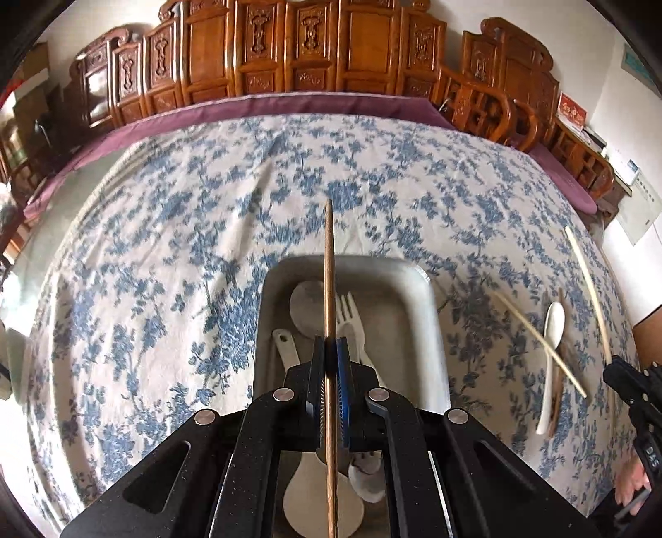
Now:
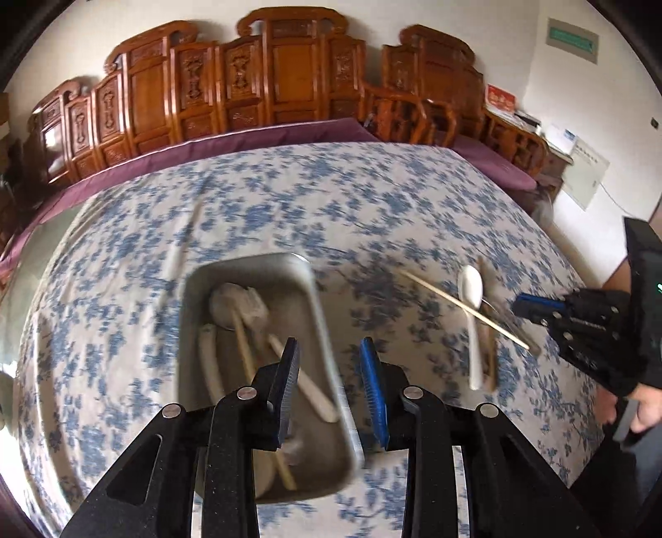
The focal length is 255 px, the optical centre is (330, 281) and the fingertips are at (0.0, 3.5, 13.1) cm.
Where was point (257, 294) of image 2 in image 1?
[352, 301]
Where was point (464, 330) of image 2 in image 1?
[542, 370]
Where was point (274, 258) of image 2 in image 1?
[384, 263]
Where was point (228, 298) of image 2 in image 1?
[315, 299]
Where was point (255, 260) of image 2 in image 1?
[361, 260]
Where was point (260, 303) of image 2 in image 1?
[354, 311]
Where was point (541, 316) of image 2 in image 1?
[628, 388]
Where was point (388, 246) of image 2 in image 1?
[484, 261]
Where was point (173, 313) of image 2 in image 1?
[234, 306]
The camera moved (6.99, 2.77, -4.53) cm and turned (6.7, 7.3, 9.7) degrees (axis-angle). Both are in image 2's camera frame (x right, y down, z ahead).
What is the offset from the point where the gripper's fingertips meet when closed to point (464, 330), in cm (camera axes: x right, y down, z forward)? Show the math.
Match in image 1: (542, 370)
Lens distortion: too large to triangulate
Estimated depth ≈ 26.0 cm
Right of the camera ≈ 15.3 cm
Down from the camera ≈ 5.5 cm
Offset = (right, down, depth) - fingertips = (15.3, 5.5, 26.0) - (0.0, 3.5, 13.1) = (15.3, 2.0, 12.9) cm
Between the fingers? no
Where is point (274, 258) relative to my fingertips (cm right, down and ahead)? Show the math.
Match in image 1: (384, 263)
Lens distortion: small
With the camera's turn undone = (384, 263) rotated by (-6.7, -7.3, -9.7) degrees = (350, 287)
Parallax in x = 350 - 274 = 76 px
Pixels from centre = 350 - 330 = 20 px
Depth = (focal length * move right - pixels from centre * move ahead) / parallax = (255 * 6.99 - 20 * (-4.53)) / 76 = (1782.45 - (-90.6)) / 76 = 1873.05 / 76 = 24.6 cm
Right of the camera ≈ -5.6 cm
Down from the camera ≈ -2.3 cm
Offset = (right, down, depth) - fingertips = (-5.6, -2.3, 24.6) - (0.0, 3.5, 13.1) = (-5.6, -5.8, 11.5) cm
Between the fingers? no
